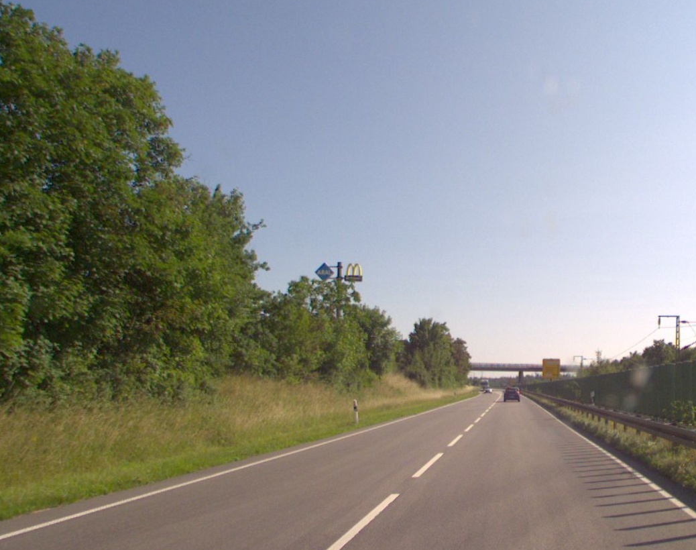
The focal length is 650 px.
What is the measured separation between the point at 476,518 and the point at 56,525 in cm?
501

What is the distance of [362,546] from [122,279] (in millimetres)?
15406

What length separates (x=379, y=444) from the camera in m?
18.7

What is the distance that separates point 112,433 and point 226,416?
6085 millimetres

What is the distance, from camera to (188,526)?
7938 mm

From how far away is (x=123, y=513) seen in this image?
9165mm

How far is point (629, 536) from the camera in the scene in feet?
19.0

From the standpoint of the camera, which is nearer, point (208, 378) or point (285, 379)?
point (208, 378)

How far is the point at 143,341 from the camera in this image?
69.6ft

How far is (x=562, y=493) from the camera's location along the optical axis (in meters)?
8.48

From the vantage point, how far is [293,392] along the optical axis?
109ft

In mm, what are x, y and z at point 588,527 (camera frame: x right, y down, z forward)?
(2524, 2611, 6251)

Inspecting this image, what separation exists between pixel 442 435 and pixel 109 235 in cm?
1110

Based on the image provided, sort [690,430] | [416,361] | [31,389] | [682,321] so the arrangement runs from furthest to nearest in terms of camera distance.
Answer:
[416,361] → [682,321] → [31,389] → [690,430]

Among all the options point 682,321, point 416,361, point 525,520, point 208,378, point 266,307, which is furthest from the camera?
point 416,361

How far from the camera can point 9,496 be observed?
1063 cm

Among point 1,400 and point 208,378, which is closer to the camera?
point 1,400

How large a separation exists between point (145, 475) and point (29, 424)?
3.82 metres

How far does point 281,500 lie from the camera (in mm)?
9316

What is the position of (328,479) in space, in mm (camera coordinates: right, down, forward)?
(-283, 3552, 11503)

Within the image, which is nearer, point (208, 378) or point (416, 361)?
point (208, 378)

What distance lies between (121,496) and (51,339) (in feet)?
23.6

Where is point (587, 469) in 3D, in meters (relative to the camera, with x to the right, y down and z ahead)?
(4.37, 3.46, 10.98)
